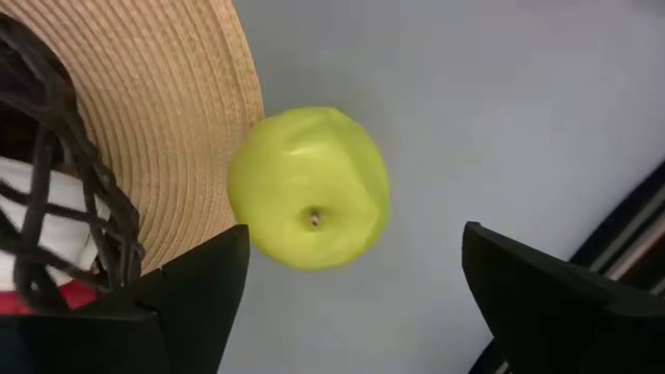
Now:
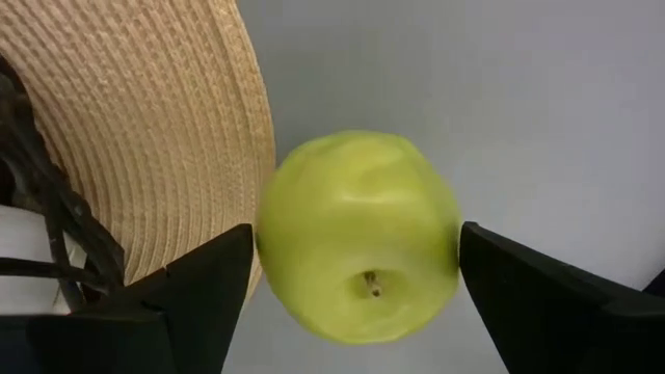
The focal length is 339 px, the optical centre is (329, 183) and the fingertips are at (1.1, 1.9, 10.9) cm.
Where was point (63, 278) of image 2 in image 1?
[93, 225]
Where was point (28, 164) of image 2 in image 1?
[74, 142]
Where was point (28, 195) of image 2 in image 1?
[72, 165]
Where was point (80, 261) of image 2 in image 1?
[105, 215]
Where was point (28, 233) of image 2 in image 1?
[70, 192]
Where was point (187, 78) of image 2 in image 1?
[199, 75]
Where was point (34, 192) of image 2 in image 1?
[75, 161]
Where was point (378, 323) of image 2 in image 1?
[325, 251]
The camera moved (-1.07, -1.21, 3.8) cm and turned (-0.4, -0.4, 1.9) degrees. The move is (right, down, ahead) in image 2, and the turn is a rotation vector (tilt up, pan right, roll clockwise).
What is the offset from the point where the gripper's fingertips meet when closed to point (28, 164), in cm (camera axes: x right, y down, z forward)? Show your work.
Match in image 1: (74, 142)
Lens distortion: small
Corrected for the turn = (74, 142) rotated by (0.4, 0.4, -1.9) degrees = (76, 148)
Shift in x = 76 - 28 = 48 px
Pixels from centre = 76 - 329 = -253 px
Depth = (focal length * move right - pixels from centre * move ahead) / shift = (339 * (-1.07) - (-253) * 3.8) / 48 = (-362.73 - (-961.4)) / 48 = 598.67 / 48 = 12.5 cm
Right of the camera ≈ -11.3 cm
Down from the camera ≈ -0.7 cm
From the fingertips = (right, down, depth) - fingertips = (-11.3, -0.7, 12.5) - (1.1, 1.9, 10.9) = (-12.4, -2.6, 1.6) cm
Would closing now pinch that exact spot? no
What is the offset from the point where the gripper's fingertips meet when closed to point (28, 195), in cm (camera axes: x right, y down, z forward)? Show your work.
Match in image 1: (72, 165)
Lens distortion: small
Corrected for the turn = (72, 165) rotated by (0.4, 0.4, -1.9) degrees = (75, 171)
Shift in x = 75 - 28 = 47 px
Pixels from centre = 75 - 329 = -254 px
Depth = (focal length * move right - pixels from centre * move ahead) / shift = (339 * (-1.07) - (-254) * 3.8) / 47 = (-362.73 - (-965.2)) / 47 = 602.47 / 47 = 12.8 cm
Right of the camera = (x - centre x) * depth / focal length = (28 - 329) * 12.8 / 339 = -11.4 cm
Down from the camera = (y - centre y) * depth / focal length = (195 - 183) * 12.8 / 339 = 0.5 cm
From the fingertips = (right, down, depth) - fingertips = (-11.4, 0.5, 12.8) - (1.1, 1.9, 10.9) = (-12.5, -1.4, 1.9) cm
Would closing now pinch that exact spot? no
